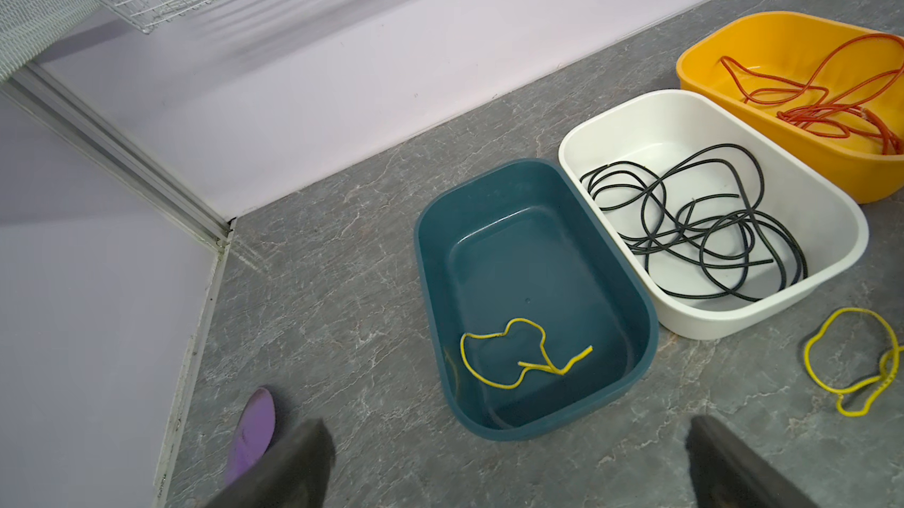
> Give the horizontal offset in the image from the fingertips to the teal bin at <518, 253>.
2.2 centimeters to the right
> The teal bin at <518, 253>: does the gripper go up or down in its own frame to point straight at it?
down
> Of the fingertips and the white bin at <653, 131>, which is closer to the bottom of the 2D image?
the fingertips
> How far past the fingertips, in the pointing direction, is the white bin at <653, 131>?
36.7 centimeters
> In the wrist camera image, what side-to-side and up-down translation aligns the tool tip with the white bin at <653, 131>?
18.3 centimeters to the right and 0.1 centimeters up
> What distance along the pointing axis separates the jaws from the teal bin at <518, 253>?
28.5 centimeters
